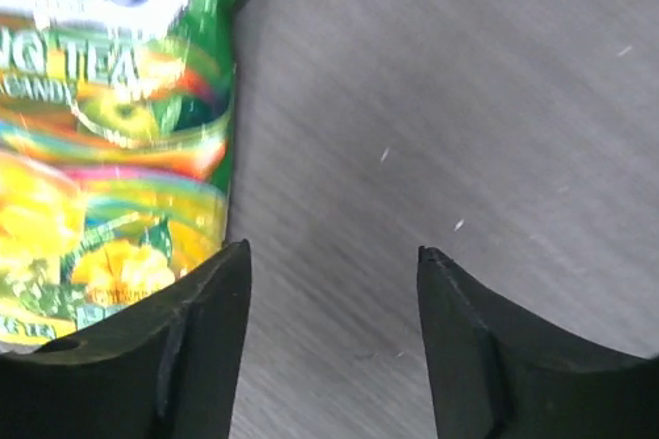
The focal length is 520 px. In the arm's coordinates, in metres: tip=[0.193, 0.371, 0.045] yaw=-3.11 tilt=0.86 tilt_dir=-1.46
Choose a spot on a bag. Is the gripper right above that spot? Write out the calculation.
Bag: pixel (79, 69)
Spot straight below the gripper: (340, 250)
Gap right in the image ≈ -0.076 m
Gap up in the image ≈ 0.055 m
Image right, in the arm's axes = (cos(yaw), sin(yaw)) = (cos(-3.11), sin(-3.11)) = (-1.000, -0.032)
Image up, in the arm's axes = (-sin(yaw), cos(yaw)) = (0.032, -1.000)
Move = gap right × image right + gap up × image up = -0.076 × (-1.000, -0.032) + 0.055 × (0.032, -1.000) = (0.078, -0.053) m
New position = tip + move = (0.193, 0.371) + (0.078, -0.053) = (0.271, 0.318) m
Length of the move = √(0.078² + (-0.053)²) = 0.094 m
Lined up (within 0.02 m)? 0.094 ≥ 0.02, so no
